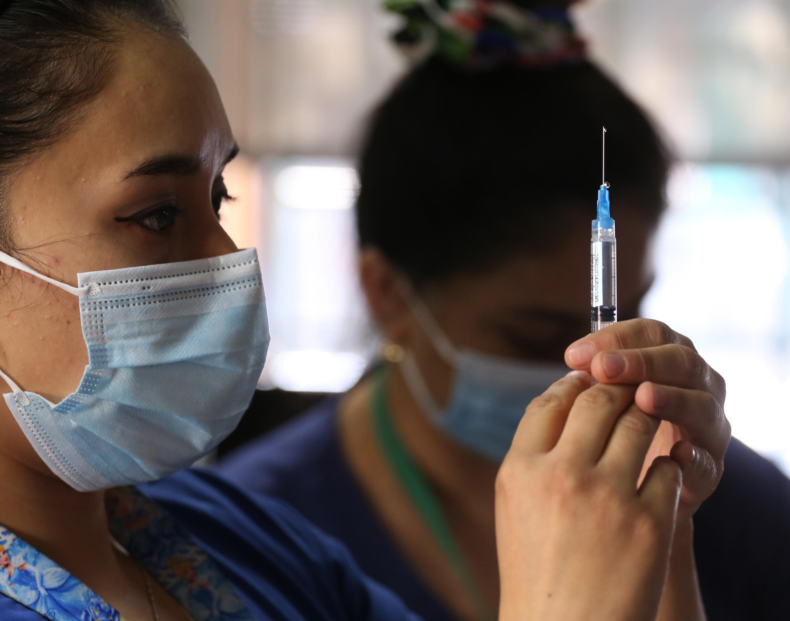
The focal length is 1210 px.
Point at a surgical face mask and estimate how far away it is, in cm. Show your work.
Location: (478, 391)
Edges: (407, 351), (522, 415)
Span in the image = √((522 - 407)² + (415 - 351)²) = 132 px
Real span ≈ 8.6 cm
Distance = focal length · real span / span in the image = 1210 · 8.6 / 132 = 78.8 cm
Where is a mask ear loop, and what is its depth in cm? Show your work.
Location: (430, 325)
Edges: (401, 280), (455, 365)
Span in the image = √((455 - 401)² + (365 - 280)²) = 101 px
Real span ≈ 7.0 cm
Distance = focal length · real span / span in the image = 1210 · 7.0 / 101 = 83.9 cm
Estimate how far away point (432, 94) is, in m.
0.853
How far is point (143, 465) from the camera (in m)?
0.562
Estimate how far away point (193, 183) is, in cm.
55.7
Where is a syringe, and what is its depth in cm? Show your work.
Location: (603, 261)
Edges: (601, 328), (604, 127)
Span in the image = √((604 - 601)² + (328 - 127)²) = 201 px
Real span ≈ 8.5 cm
Distance = focal length · real span / span in the image = 1210 · 8.5 / 201 = 51.2 cm
